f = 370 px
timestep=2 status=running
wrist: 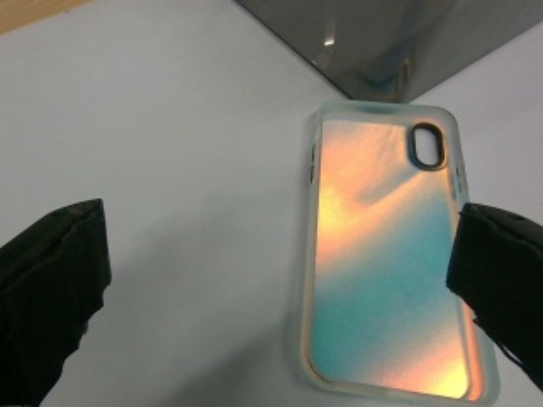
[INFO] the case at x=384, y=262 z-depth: 17.3 cm
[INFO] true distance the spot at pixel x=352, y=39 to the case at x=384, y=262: 11.4 cm
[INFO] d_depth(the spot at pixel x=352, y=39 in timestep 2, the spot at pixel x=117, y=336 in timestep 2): 4.3 cm
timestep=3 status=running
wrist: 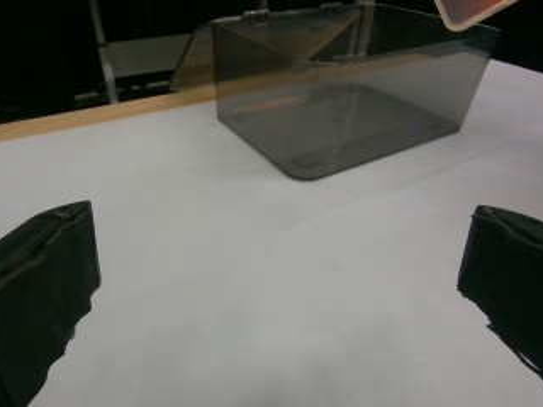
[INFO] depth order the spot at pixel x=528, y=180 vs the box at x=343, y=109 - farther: The spot at pixel x=528, y=180
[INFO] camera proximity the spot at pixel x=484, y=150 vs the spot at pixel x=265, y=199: The spot at pixel x=265, y=199
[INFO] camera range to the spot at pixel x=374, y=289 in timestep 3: 22.6 cm
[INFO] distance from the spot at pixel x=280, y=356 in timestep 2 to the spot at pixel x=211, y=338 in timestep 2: 3.0 cm
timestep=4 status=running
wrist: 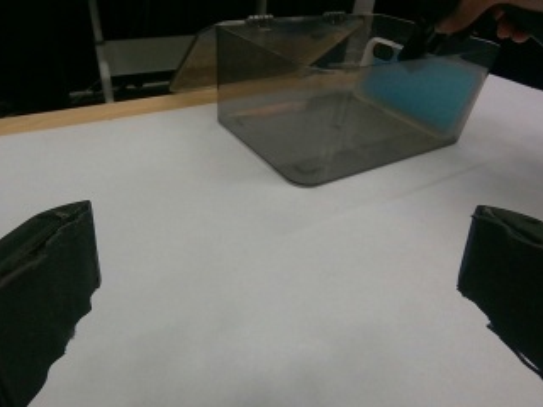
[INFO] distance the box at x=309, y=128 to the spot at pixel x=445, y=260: 13.4 cm
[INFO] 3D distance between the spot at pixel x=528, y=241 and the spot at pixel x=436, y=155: 33.8 cm
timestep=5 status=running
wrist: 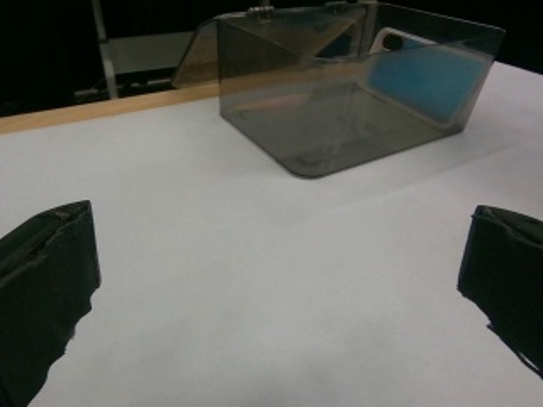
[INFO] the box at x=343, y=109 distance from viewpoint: 28.5 cm
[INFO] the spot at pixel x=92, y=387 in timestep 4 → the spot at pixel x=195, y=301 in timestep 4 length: 6.7 cm
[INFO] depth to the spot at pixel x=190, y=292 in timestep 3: 21.6 cm
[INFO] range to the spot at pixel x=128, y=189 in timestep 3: 29.4 cm
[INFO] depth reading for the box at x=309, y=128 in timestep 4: 28.3 cm
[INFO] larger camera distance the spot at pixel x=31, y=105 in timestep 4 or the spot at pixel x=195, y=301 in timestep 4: The spot at pixel x=31, y=105 in timestep 4
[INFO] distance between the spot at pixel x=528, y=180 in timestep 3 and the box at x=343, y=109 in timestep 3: 18.2 cm
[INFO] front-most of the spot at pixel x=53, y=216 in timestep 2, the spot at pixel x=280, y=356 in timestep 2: The spot at pixel x=53, y=216 in timestep 2
